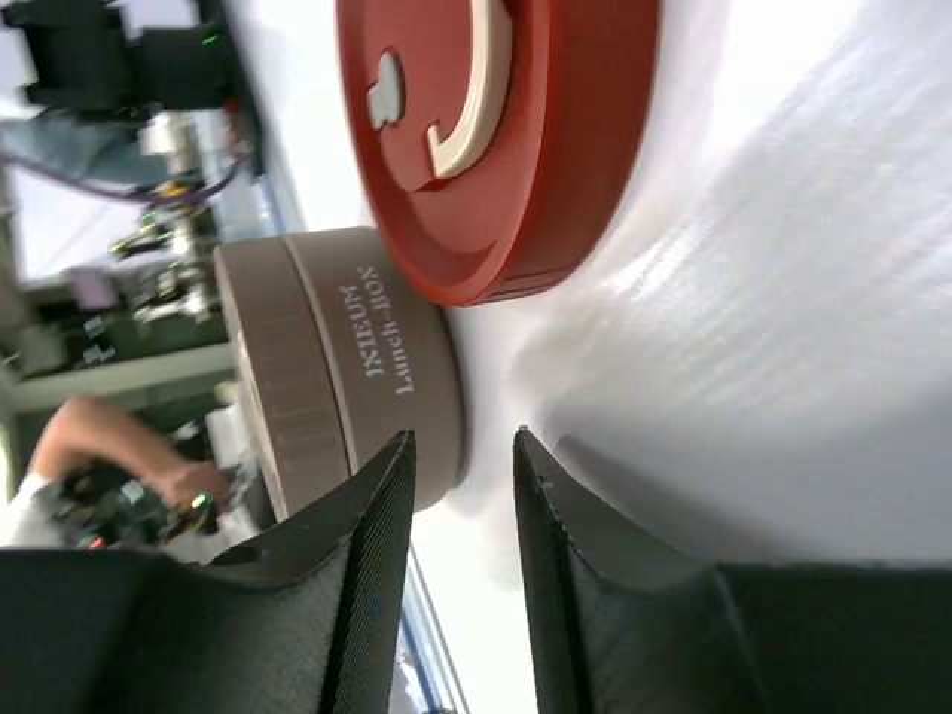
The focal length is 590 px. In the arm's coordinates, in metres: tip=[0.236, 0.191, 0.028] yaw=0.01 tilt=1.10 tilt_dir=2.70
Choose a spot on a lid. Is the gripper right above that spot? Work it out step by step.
Lid: at (497, 112)
Going straight down, the gripper lands at: (527, 420)
Offset right in the image ≈ 0.006 m, ignoring height (the point only appears left of the landing spot because of the viewpoint)
Offset up in the image ≈ 0.078 m
Image right, in the arm's axes = (cos(yaw), sin(yaw)) = (cos(0.01), sin(0.01)) = (1.000, 0.010)
Image up, in the arm's axes = (-sin(yaw), cos(yaw)) = (-0.010, 1.000)
Move = offset right * image right + offset up * image up = 0.006 * (1.000, 0.010) + 0.078 * (-0.010, 1.000) = (0.005, 0.078) m
Target = tip + move = (0.236, 0.191) + (0.005, 0.078) = (0.241, 0.269) m
Distance to move = sqrt(0.005^2 + 0.078^2) = 0.078 m
Lined up (within 0.02 m)? 0.078 >= 0.02, so no
